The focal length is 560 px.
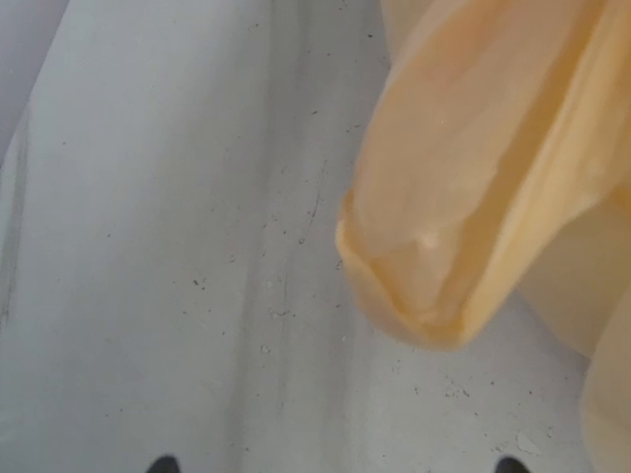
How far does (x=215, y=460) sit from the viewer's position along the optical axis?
1.116 ft

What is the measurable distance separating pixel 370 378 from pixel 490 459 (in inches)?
2.57

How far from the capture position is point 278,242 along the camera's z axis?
1.057 ft

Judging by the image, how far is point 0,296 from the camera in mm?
450

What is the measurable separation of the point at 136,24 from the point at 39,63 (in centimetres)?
12.3

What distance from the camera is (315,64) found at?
0.313 meters

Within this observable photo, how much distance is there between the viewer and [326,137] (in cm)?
30.8

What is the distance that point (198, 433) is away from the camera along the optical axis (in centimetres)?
34.8

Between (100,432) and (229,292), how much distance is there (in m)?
0.136

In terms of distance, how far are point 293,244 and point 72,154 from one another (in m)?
0.201

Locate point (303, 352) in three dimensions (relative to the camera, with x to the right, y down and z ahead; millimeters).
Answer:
(-6, 57, 312)

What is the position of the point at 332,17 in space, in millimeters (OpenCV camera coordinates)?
(10, -117, 308)

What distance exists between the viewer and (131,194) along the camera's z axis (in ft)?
1.257

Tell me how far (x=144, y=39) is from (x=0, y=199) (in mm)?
179

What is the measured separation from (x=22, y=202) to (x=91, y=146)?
81mm

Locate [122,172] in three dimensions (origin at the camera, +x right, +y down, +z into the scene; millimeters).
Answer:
(-131, -43, 389)

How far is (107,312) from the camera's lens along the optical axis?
1.284 ft

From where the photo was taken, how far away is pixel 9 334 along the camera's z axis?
0.444 m
